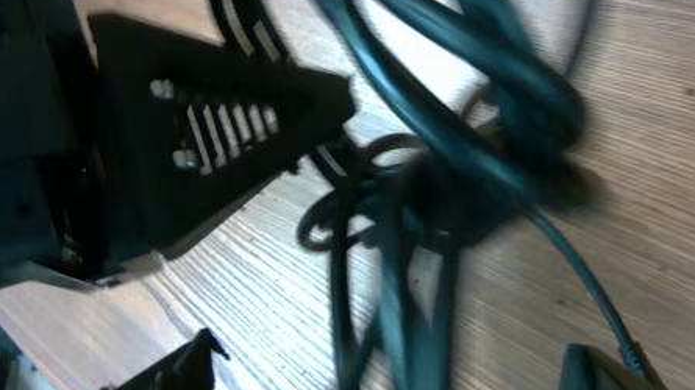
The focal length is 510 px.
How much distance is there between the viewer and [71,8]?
121 mm

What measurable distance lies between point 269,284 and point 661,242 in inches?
10.74

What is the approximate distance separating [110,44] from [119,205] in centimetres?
4.3

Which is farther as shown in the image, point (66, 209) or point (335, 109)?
point (335, 109)

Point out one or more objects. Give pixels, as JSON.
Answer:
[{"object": "cables", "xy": [414, 170]}]

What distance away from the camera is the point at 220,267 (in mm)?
432

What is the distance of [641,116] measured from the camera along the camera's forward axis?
0.825ft

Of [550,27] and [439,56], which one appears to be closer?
[550,27]

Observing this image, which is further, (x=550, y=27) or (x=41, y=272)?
(x=550, y=27)

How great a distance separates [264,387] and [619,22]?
352mm

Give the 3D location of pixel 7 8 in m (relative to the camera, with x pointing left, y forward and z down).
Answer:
(0.072, 0.113, -0.040)

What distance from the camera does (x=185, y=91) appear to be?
149 millimetres

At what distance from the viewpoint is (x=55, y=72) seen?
113 millimetres

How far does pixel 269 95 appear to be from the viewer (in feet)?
0.533

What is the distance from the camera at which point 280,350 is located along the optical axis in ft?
1.293

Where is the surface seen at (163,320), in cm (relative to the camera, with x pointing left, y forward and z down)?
(16.4, 47.4, 11.3)

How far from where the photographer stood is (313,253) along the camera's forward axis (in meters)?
0.377

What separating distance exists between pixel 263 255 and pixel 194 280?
84 millimetres
